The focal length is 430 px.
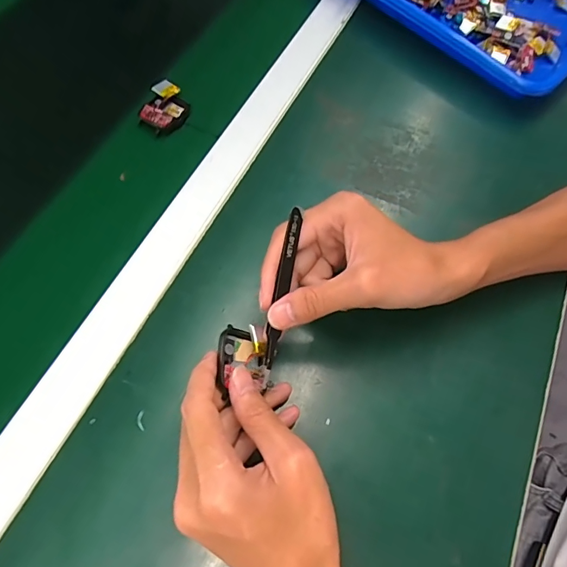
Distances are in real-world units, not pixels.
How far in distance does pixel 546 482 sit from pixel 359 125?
0.422 m

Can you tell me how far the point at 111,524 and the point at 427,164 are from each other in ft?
1.284

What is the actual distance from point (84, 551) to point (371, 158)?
1.264ft

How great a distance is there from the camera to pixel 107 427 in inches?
11.64

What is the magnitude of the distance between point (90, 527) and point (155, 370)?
105mm

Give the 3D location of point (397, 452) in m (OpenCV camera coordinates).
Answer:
(0.080, 0.119, 0.301)

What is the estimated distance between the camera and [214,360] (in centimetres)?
26.6

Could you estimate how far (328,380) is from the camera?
0.321 metres

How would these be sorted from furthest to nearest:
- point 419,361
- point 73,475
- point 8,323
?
point 8,323 > point 419,361 > point 73,475

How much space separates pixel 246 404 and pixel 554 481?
390 millimetres

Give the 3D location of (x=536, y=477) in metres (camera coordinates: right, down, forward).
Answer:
(0.273, 0.209, 0.462)

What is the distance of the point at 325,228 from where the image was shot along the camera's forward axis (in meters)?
0.278

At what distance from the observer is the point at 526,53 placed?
0.463 metres

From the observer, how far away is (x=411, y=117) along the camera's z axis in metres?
0.438

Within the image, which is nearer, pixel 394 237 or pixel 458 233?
pixel 394 237

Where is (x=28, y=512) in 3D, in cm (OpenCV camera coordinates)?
(-16.4, 14.7, 27.5)

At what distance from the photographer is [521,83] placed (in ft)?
1.389

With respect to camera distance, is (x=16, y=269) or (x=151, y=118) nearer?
(x=151, y=118)

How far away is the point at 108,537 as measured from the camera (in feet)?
0.882

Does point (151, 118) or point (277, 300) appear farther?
point (151, 118)

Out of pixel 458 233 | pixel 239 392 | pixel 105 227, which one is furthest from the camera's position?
pixel 105 227

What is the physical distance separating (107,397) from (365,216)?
0.218m

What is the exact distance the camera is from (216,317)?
333 millimetres
